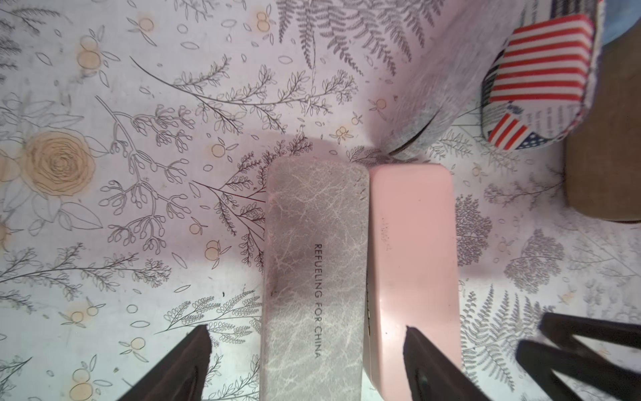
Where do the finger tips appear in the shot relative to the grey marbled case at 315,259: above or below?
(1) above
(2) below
2
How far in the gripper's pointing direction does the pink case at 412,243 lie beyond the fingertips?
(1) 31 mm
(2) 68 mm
2
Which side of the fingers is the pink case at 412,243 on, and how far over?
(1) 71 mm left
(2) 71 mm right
2
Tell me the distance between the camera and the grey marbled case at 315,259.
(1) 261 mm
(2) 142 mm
2
